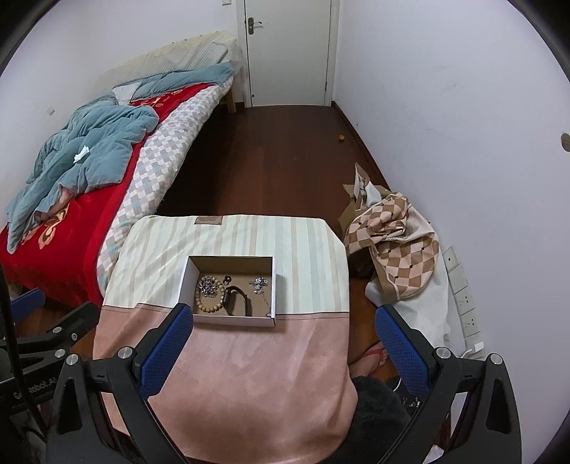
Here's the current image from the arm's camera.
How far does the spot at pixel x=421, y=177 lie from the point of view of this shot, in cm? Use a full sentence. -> The z-distance from the camera to the spot at pixel x=421, y=177 is 83.2cm.
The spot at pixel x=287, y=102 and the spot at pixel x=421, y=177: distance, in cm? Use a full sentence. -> Taking depth into account, the spot at pixel x=287, y=102 and the spot at pixel x=421, y=177 are 179.9cm apart.
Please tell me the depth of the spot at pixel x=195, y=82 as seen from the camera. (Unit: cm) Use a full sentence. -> The z-distance from the camera to the spot at pixel x=195, y=82 is 126.7cm.
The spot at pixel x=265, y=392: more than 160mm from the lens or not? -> Yep
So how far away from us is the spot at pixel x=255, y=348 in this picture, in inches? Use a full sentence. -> From where the picture was taken, the spot at pixel x=255, y=348 is about 14.9in away.
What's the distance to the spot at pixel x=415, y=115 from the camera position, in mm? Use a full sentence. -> The depth of the spot at pixel x=415, y=115 is 764mm.
